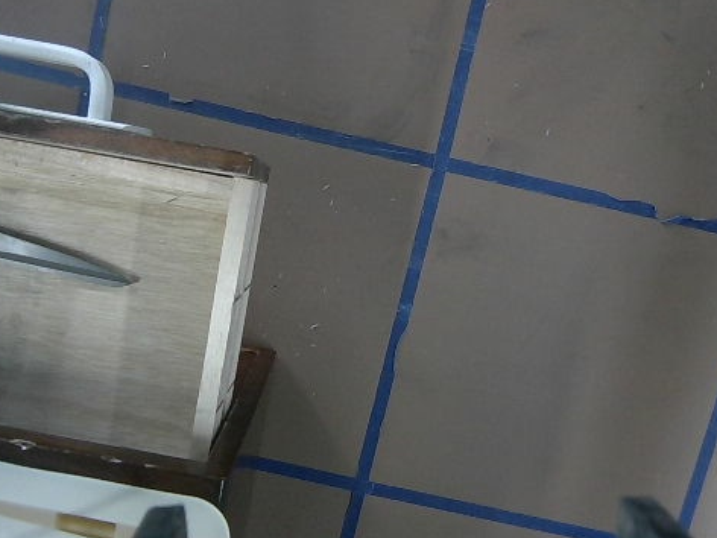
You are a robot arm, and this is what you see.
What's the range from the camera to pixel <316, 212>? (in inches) 19.1 inches
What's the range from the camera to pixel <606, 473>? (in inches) 20.2 inches
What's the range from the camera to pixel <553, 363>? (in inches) 19.8 inches
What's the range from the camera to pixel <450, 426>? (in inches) 19.9 inches
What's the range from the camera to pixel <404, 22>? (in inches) 18.4 inches
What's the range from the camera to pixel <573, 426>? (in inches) 20.0 inches
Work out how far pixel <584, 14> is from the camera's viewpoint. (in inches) 18.5 inches
